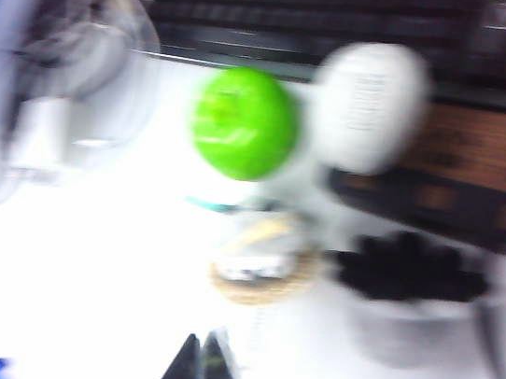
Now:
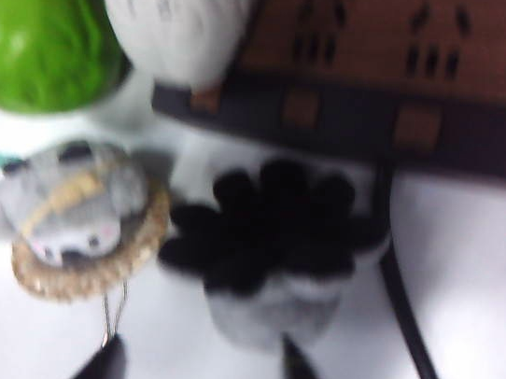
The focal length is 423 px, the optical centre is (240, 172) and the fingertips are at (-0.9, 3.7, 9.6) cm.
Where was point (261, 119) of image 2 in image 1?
[399, 199]
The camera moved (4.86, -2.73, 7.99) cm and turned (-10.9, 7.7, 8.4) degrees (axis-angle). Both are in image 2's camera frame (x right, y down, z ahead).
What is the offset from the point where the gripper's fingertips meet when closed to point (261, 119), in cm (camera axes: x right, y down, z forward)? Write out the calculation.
In image 1: (399, 199)
Lens distortion: small
Without the rotation = (399, 199) rotated by (10.9, -7.7, -8.4) degrees = (335, 100)
Parallax in x = 335 - 261 = 74 px
Pixels from centre = 335 - 240 = 95 px
Depth = (focal length × move right - pixels from centre × move ahead) / parallax = (423 × 4.86 - 95 × 7.99) / 74 = (2055.78 - 759.05) / 74 = 1296.73 / 74 = 17.5 cm
Right of the camera = (x - centre x) × depth / focal length = (261 - 240) × 17.5 / 423 = 0.9 cm
Down from the camera = (y - centre y) × depth / focal length = (119 - 172) × 17.5 / 423 = -2.2 cm
From the fingertips = (right, down, depth) - fingertips = (0.9, -2.2, 17.5) - (-0.9, 3.7, 9.6) = (1.8, -5.9, 7.9) cm
Between the fingers? no
